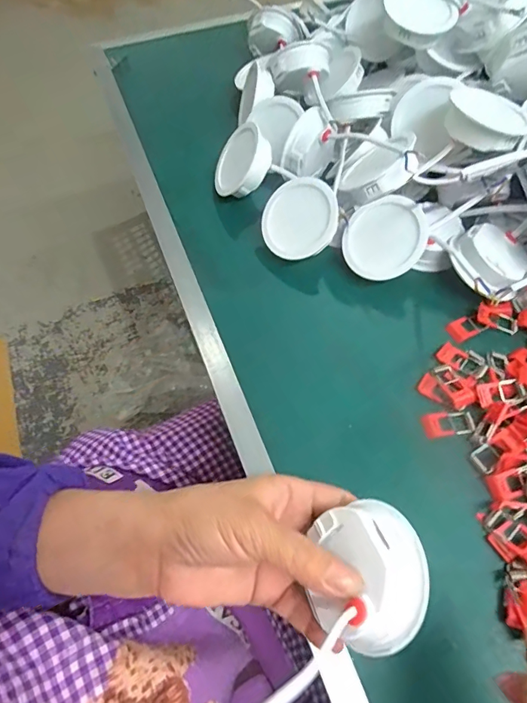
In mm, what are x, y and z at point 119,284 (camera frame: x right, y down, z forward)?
(-482, -226, 1460)

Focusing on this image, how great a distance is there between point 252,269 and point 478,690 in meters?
0.339

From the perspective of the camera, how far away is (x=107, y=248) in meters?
1.468

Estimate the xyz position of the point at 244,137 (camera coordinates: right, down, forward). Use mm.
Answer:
(-19, -209, 425)

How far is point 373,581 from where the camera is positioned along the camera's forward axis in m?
0.207

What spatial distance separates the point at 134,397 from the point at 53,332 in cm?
38.1

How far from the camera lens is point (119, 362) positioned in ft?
4.078

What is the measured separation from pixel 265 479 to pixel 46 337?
122.3 cm

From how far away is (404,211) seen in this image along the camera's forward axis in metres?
0.366

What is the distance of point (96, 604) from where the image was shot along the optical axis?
0.288m

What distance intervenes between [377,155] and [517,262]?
0.507ft

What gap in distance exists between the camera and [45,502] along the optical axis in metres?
0.248

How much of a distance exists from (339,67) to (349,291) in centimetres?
27.3

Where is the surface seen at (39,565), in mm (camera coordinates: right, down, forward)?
(-121, 116, 235)

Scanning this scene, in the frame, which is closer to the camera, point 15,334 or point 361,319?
point 361,319

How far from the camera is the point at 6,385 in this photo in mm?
1317

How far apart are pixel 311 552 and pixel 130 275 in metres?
1.369

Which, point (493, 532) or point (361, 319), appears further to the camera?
point (361, 319)

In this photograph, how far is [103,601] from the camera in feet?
0.956

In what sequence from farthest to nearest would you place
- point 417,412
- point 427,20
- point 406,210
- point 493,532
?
1. point 427,20
2. point 406,210
3. point 417,412
4. point 493,532

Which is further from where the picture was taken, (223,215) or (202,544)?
(223,215)

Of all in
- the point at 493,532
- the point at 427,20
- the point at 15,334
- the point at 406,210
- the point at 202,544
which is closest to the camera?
the point at 202,544

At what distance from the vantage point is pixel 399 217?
1.209 ft
